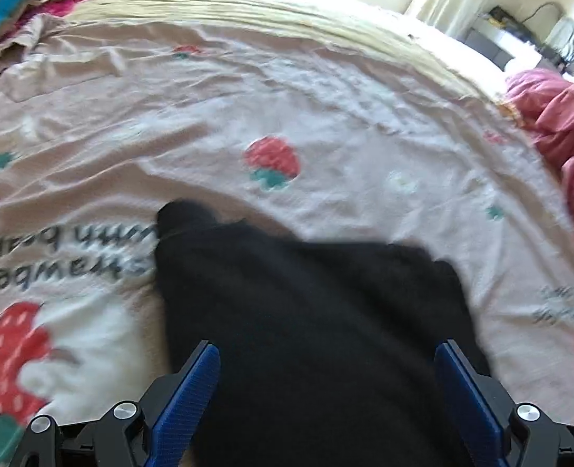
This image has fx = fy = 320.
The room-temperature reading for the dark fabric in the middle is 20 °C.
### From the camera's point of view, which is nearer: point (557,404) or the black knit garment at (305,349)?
The closer one is the black knit garment at (305,349).

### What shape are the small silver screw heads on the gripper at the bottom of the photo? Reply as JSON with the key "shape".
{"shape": "round"}

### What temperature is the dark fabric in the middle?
20 °C

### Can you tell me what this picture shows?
A dark piece of fabric lies on a pale cloth printed with red and green motifs and lettering, with two gripper fingers at the bottom edge and some pinkish-red cloth at the upper right.

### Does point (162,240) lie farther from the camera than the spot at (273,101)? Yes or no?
No

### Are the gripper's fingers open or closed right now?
Open

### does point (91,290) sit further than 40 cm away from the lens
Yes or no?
No

